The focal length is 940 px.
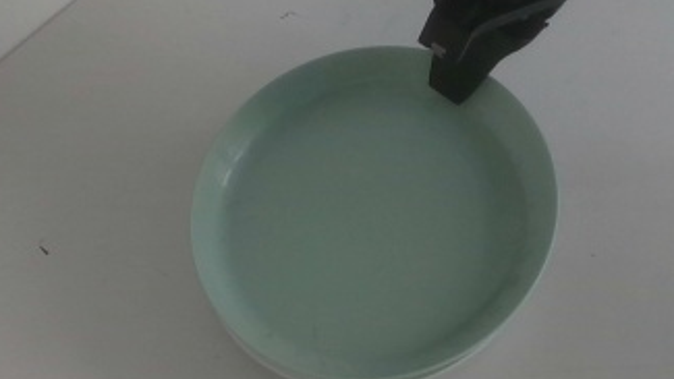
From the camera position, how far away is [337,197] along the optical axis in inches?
21.81

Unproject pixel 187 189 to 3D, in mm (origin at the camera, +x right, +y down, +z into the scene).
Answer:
(-95, 0, 596)

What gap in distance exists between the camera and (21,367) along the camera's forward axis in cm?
53.7

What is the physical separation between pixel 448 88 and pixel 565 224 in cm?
10.5

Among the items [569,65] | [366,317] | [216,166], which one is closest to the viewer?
[366,317]

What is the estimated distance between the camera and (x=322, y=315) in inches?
20.27

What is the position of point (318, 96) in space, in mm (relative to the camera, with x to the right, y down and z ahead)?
(-11, -56, 573)

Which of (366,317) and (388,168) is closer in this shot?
(366,317)

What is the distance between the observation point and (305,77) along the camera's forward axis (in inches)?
21.94

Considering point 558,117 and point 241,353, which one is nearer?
point 241,353

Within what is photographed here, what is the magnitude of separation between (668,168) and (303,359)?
0.239 meters

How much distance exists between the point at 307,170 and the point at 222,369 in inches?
5.10

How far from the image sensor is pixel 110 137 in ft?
2.064

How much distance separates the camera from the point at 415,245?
530 millimetres

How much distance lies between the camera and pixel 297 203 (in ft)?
1.825

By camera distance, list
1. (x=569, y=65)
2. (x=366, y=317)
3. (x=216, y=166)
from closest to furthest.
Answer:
(x=366, y=317) → (x=216, y=166) → (x=569, y=65)

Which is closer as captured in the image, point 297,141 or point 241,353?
point 241,353

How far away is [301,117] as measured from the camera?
1.880 feet

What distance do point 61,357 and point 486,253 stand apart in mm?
250

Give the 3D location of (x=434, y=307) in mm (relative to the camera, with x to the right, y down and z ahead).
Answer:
(53, 64, 506)

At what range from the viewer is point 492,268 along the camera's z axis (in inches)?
20.11

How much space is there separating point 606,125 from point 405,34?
0.497 ft

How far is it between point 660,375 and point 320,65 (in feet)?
0.835
